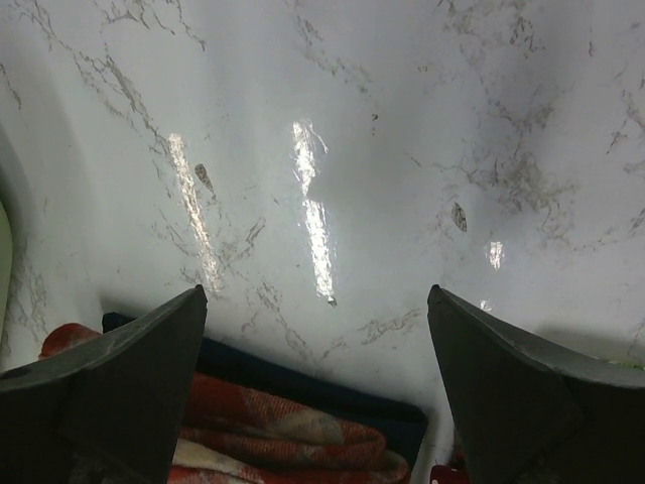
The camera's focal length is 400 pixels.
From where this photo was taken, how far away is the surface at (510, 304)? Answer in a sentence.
The estimated depth of the surface at (510, 304) from the camera is 183 millimeters.

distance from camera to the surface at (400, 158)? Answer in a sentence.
Relative to the camera, the surface at (400, 158) sits at a depth of 171 millimeters.

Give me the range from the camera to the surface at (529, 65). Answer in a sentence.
The estimated depth of the surface at (529, 65) from the camera is 142 millimeters.

